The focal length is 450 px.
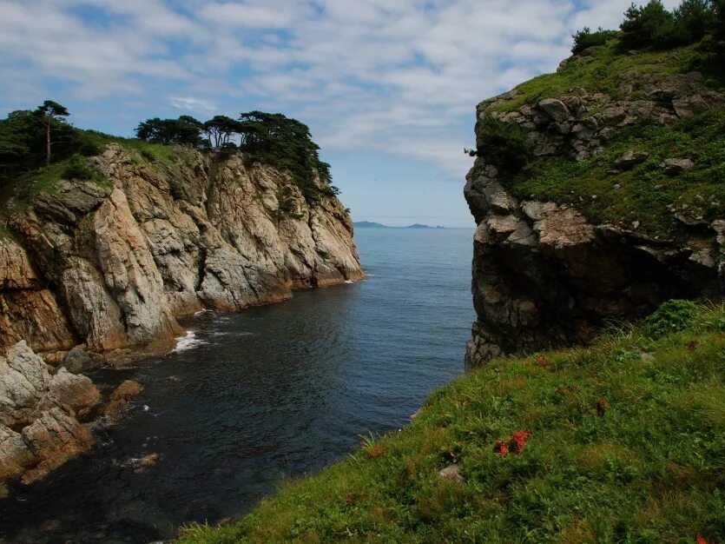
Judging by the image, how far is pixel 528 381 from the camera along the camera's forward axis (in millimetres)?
11471

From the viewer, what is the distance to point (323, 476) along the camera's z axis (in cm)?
1137

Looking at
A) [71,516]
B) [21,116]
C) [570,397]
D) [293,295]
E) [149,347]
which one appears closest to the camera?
[570,397]

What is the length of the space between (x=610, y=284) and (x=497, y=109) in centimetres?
1174

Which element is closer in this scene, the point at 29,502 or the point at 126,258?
the point at 29,502

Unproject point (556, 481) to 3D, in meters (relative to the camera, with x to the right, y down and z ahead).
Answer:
(3.09, 3.34, 7.32)

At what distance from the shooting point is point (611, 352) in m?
11.5

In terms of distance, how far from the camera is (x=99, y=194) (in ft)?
143

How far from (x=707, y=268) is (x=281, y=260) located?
197 feet

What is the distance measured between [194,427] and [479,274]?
1782cm

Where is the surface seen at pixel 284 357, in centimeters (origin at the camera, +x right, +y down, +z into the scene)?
(-669, 730, 3851)

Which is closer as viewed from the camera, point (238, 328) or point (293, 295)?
point (238, 328)

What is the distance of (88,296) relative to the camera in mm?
38720

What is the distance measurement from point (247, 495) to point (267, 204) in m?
59.0

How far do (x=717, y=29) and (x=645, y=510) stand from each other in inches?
914

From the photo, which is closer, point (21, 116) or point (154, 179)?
point (21, 116)

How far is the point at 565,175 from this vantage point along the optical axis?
20.9 meters

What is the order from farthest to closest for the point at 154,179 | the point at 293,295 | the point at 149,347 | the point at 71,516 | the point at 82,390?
1. the point at 293,295
2. the point at 154,179
3. the point at 149,347
4. the point at 82,390
5. the point at 71,516

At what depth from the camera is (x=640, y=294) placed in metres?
17.8

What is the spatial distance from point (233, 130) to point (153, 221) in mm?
29632

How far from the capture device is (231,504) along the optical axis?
61.0 ft

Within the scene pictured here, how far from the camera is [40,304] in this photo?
125 feet

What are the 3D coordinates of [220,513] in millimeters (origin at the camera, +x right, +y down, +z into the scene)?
(-5679, 9649, 17997)
